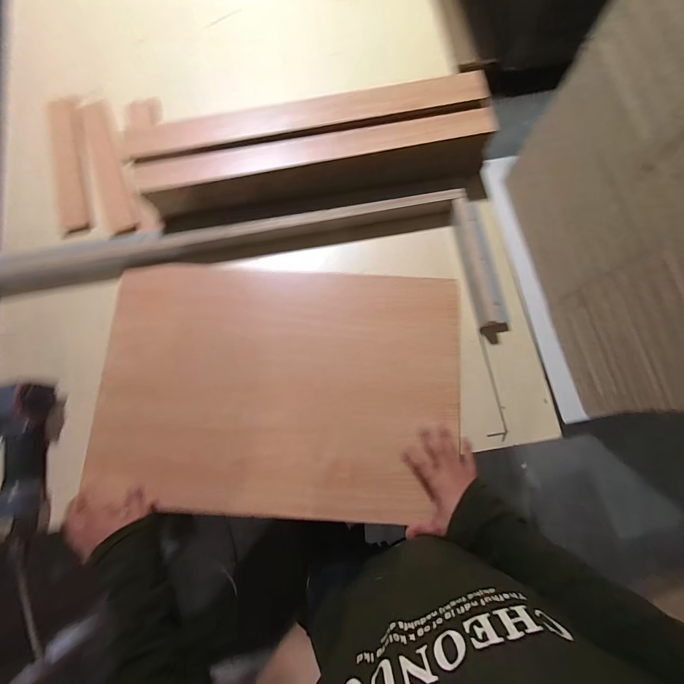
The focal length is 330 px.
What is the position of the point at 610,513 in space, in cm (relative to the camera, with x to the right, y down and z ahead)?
(103.0, 65.6, 127.9)

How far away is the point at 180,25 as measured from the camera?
668mm

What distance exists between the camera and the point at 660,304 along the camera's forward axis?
2.821 ft

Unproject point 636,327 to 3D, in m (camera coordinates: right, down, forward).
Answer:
(0.830, -0.040, 0.938)

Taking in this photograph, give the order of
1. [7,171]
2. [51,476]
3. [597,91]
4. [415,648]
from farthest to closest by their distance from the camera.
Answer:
[597,91]
[7,171]
[51,476]
[415,648]

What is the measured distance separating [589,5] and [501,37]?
0.29 meters

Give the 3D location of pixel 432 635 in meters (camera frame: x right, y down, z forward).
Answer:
(0.068, 0.218, 0.248)

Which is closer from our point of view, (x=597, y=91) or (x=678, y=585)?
(x=597, y=91)

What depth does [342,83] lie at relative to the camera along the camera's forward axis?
0.78 meters

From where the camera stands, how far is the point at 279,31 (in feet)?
2.37

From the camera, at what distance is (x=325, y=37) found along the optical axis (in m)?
0.74

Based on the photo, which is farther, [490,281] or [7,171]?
[7,171]

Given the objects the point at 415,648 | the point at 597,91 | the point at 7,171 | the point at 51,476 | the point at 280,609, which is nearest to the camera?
the point at 415,648

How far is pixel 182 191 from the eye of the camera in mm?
555

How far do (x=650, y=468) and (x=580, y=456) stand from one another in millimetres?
253

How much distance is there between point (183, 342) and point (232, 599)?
3.336 ft

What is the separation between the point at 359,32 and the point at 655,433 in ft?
5.45

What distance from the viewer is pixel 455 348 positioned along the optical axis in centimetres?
55.7

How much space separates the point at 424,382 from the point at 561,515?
1.15 metres

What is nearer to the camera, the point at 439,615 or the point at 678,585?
the point at 439,615

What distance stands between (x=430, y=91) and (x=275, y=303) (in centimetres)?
43.5

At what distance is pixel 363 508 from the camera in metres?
0.51

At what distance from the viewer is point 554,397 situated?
4.026 ft
